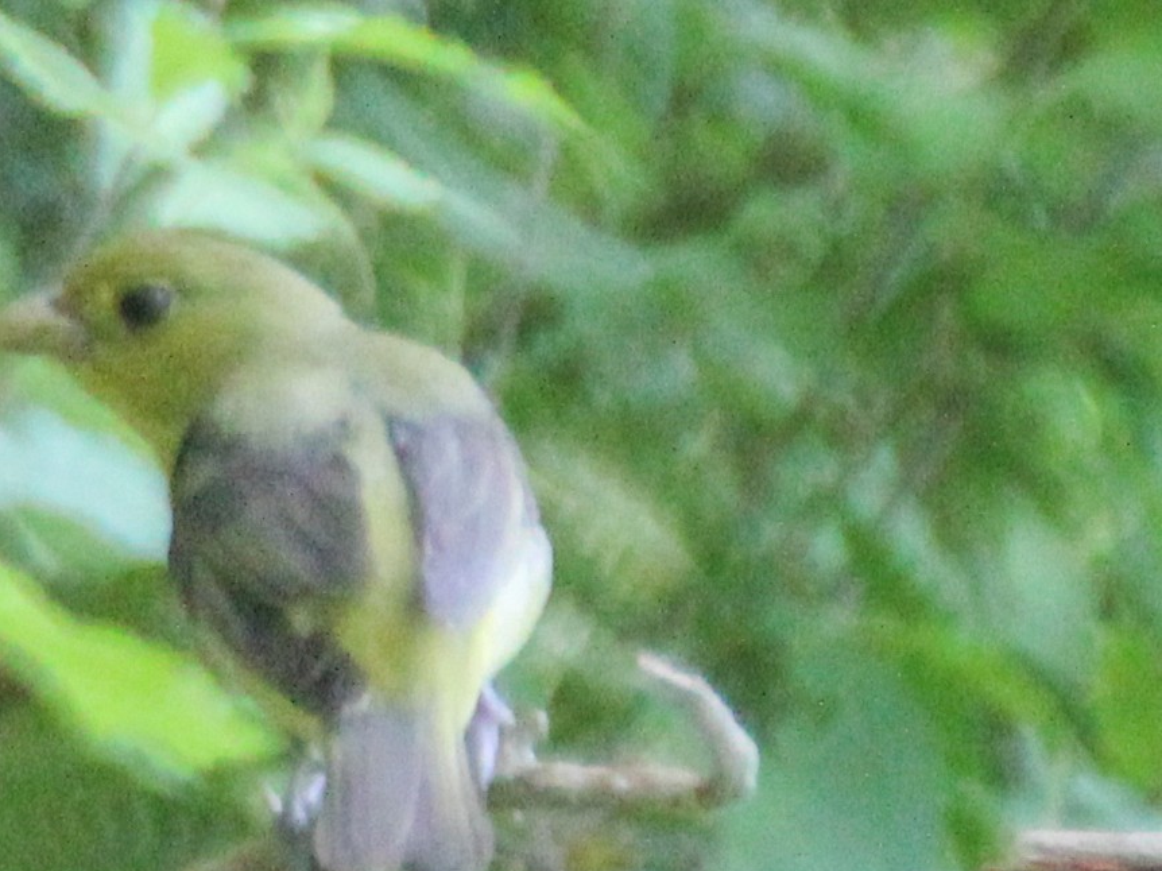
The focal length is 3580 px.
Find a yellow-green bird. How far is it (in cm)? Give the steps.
Pixel: (324, 523)
Endpoints: (150, 232), (490, 852)
Apparent span = sqrt((490 - 150)^2 + (852 - 232)^2) = 707 px
True span: about 10.4 cm
Depth = focal length * true span / apparent span = 3580 * 10.4 / 707 = 52.7 cm
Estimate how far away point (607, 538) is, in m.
0.720
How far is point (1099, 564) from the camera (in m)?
0.731
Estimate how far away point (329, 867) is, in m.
0.459
